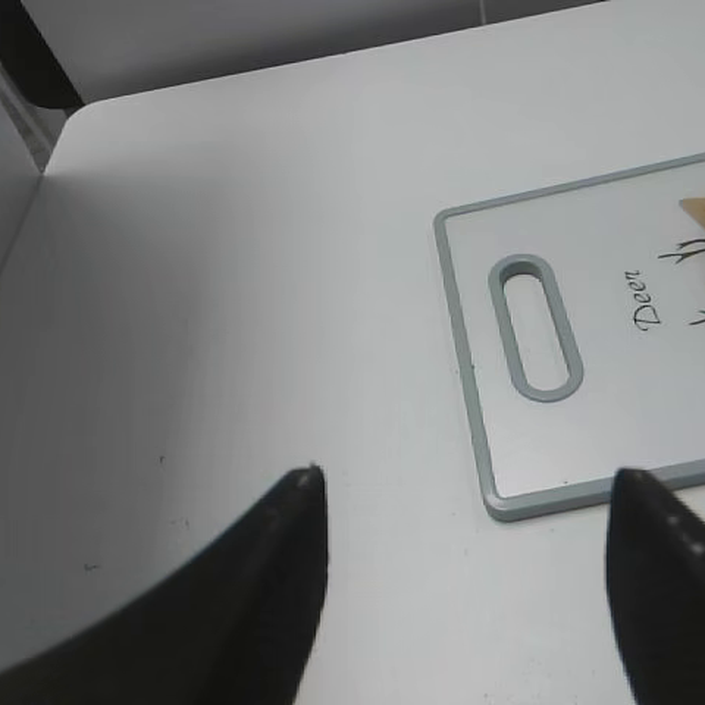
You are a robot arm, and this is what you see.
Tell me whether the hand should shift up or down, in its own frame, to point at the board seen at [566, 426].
Shift down.
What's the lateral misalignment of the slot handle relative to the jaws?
4.3 cm to the right, roughly.
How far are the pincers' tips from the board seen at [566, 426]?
Looks like 25.1 cm.
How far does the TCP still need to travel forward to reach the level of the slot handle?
28.4 cm ahead.
